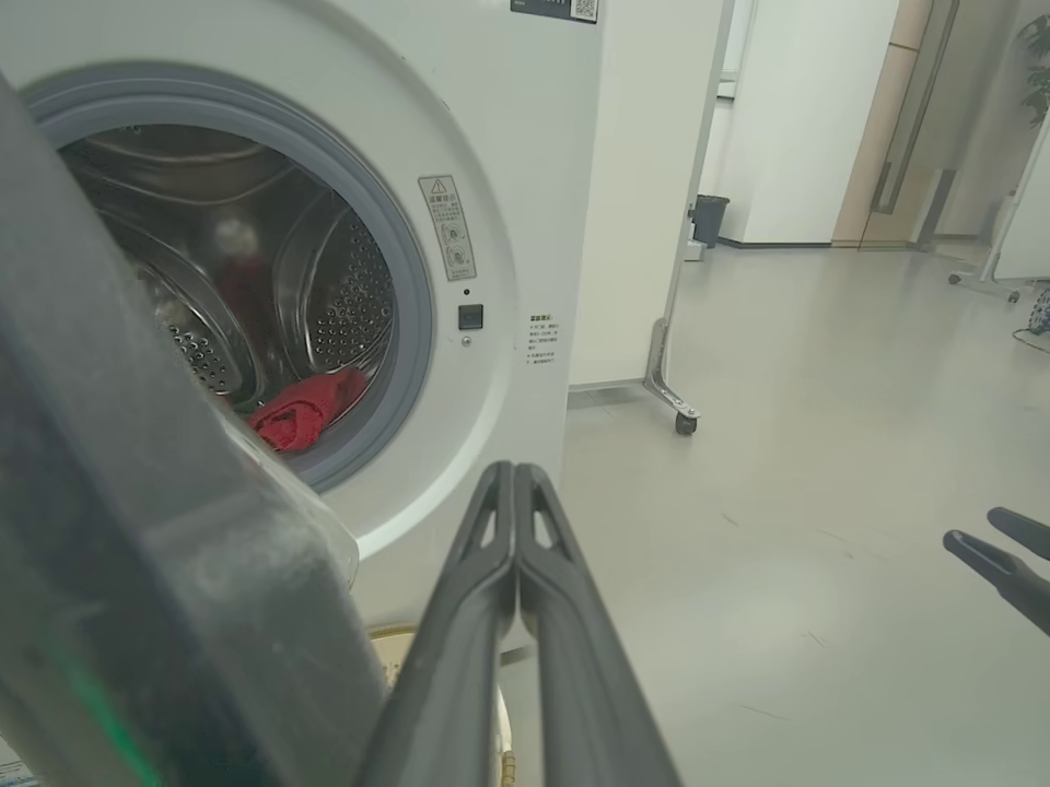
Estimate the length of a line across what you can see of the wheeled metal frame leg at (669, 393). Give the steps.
Physical size ≈ 23.0 cm
Edge pixels: (651, 339), (683, 434)
Size in the image = √((683 - 651)² + (434 - 339)²) = 100 px
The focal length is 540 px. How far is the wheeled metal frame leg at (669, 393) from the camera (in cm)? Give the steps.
Depth = focal length × physical size / size in the image = 540 × 23.0 / 100 = 124.2 cm
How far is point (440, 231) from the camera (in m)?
0.39
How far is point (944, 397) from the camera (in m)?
1.44
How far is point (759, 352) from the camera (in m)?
1.64
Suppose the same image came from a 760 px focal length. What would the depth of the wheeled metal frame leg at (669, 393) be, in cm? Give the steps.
Depth = focal length × physical size / size in the image = 760 × 23.0 / 100 = 174.8 cm
